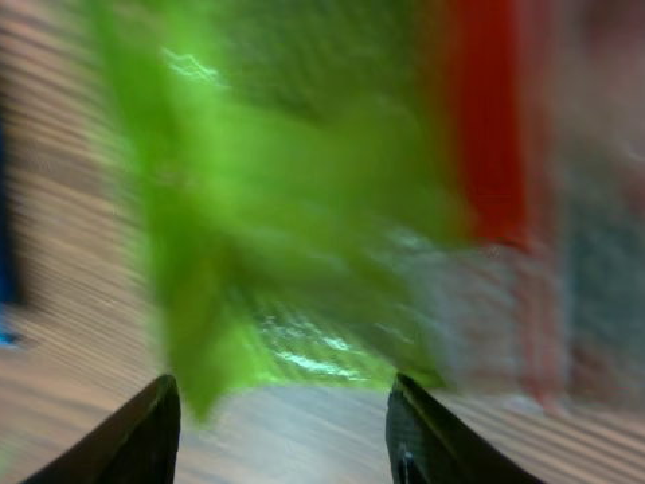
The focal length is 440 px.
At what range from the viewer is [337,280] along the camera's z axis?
10.2 centimetres

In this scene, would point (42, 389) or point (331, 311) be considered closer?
point (331, 311)

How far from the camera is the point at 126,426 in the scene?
0.07 meters

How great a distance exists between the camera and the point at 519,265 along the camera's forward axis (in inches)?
3.69

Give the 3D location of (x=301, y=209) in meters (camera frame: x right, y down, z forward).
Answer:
(-0.005, -0.007, 0.096)

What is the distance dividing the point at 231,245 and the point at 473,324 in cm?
5.9

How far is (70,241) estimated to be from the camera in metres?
0.12

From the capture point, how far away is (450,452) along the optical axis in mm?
63

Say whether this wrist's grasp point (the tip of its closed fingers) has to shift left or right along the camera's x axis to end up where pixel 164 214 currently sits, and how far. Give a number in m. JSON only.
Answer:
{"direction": "left", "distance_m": 0.030}

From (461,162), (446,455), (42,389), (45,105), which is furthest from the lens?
(42,389)

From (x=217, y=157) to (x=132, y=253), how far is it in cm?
4.6

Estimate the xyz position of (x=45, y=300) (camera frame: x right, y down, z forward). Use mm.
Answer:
(-95, 20, 141)

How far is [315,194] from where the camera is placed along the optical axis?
0.09m

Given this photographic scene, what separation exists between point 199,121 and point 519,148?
0.06m

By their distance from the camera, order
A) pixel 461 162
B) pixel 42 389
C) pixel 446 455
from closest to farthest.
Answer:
pixel 446 455 < pixel 461 162 < pixel 42 389

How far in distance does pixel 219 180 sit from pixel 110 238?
46 mm

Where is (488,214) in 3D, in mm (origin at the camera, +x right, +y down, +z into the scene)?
(32, -5, 89)

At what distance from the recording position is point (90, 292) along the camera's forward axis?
0.436 ft

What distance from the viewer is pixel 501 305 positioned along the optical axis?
0.10m

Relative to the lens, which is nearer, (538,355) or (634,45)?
(634,45)

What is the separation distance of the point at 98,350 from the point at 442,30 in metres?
0.14

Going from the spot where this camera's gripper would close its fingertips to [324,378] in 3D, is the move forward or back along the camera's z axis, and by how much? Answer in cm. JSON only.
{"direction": "forward", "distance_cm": 2.4}

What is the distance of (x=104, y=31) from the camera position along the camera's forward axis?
92 mm

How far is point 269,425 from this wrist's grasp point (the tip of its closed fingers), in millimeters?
52

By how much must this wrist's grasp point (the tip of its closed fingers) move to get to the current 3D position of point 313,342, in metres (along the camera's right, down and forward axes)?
(0.007, -0.009, 0.018)

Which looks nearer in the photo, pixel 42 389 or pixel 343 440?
pixel 343 440
